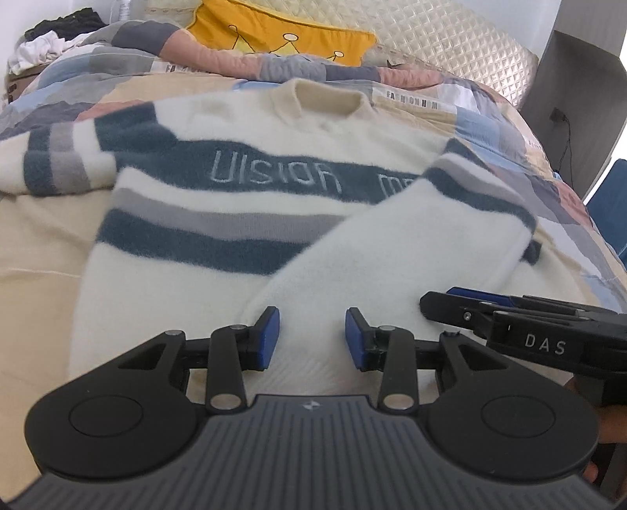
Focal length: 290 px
Distance between the spot at [283, 152] and the spot at [488, 254] please
Give it in mm. Return JSON.

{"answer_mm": 247}

Which is the more distant of the spot at [488, 254] and the spot at [121, 58]? Return JSON.

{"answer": "spot at [121, 58]"}

Measure how far the spot at [205, 268] and the spot at [461, 227] are from each other. Give it in mm. Return JSON.

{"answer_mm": 233}

Checking: how far is the spot at [557, 331] from my camera right now (mm)? Return JSON.

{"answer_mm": 97}

How much distance separates the camera from the spot at [205, 268] (mm)? Return JSON.

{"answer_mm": 176}

At what distance from the camera does the spot at [475, 68] appear (mm)? Return JSON.

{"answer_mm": 1006}

Can you tell how far the spot at [461, 227] is from the camera (mm)? Return JSON.

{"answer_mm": 264}

Along the viewing direction, how far away is the spot at [283, 152] (mm)? Return JSON.

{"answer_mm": 329}

